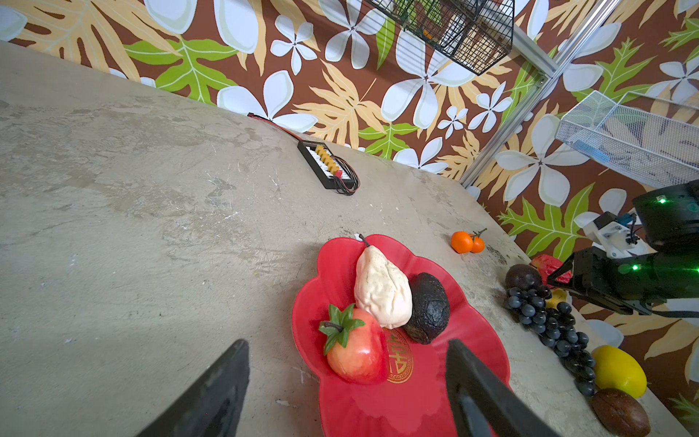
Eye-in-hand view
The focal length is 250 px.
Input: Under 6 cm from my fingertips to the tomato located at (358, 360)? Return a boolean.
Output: false
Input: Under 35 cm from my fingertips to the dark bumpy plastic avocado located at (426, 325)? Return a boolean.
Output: true
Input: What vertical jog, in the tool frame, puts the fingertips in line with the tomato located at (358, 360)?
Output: down 11.1 cm
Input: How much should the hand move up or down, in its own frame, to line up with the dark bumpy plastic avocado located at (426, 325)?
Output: down 14.2 cm
